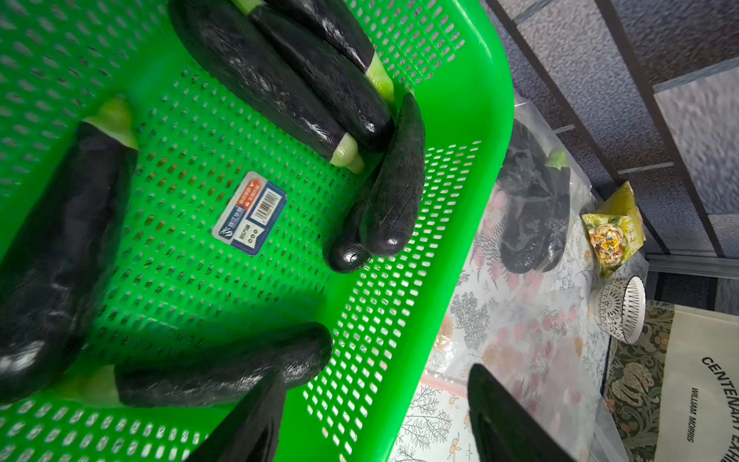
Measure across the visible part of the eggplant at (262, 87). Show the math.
Real size ≈ 3.6 cm
Edge pixels: (246, 103), (286, 65)
Size in pixels = √((286 - 246)² + (103 - 65)²) = 55 px
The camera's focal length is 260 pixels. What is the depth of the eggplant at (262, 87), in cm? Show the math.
Depth = focal length × real size / size in pixels = 260 × 3.6 / 55 = 17.0 cm
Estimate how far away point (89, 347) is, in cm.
15.9
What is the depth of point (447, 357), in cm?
31.7
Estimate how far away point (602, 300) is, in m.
0.462
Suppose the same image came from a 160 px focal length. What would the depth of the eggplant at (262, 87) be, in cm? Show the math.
Depth = focal length × real size / size in pixels = 160 × 3.6 / 55 = 10.5 cm
